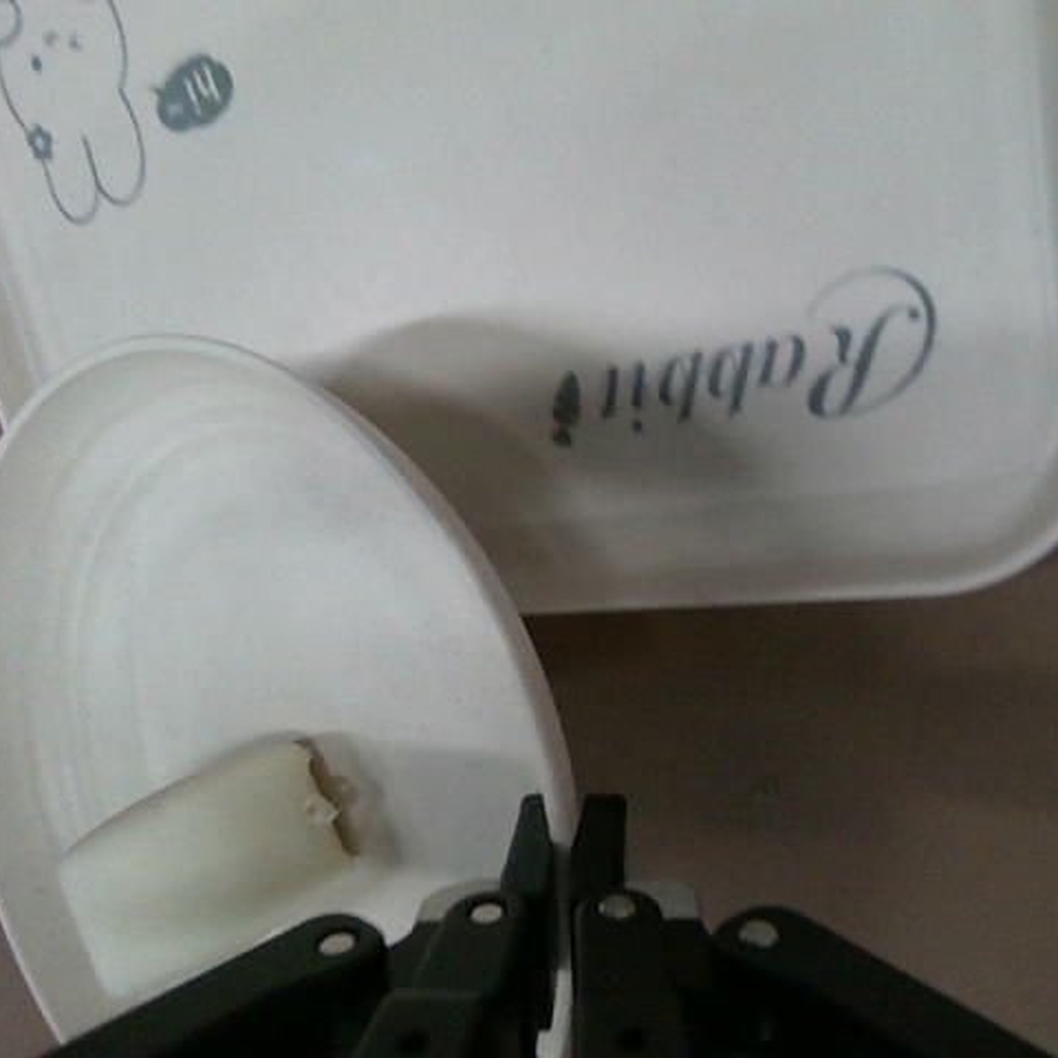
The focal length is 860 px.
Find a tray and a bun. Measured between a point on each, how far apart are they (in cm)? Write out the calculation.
Tray: at (646, 265), depth ≈ 18.2 cm
Bun: at (208, 847), depth ≈ 18.6 cm
Gap across the image ≈ 15.9 cm
Depth gap = 18.6 - 18.2 = 0.4 cm
Straight-line distance = √(gap across the image² + depth gap²) = √(15.9² + 0.4²) = 15.9 cm
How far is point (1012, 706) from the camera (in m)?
0.179
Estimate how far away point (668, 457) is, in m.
0.191
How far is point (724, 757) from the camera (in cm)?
21.0
